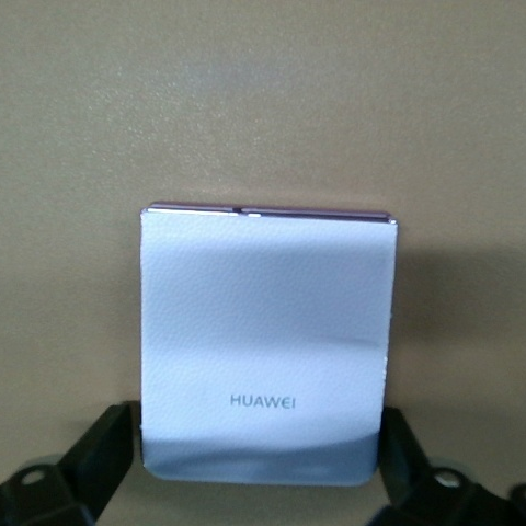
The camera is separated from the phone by 5.0 inches.
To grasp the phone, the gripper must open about 2.9 inches.
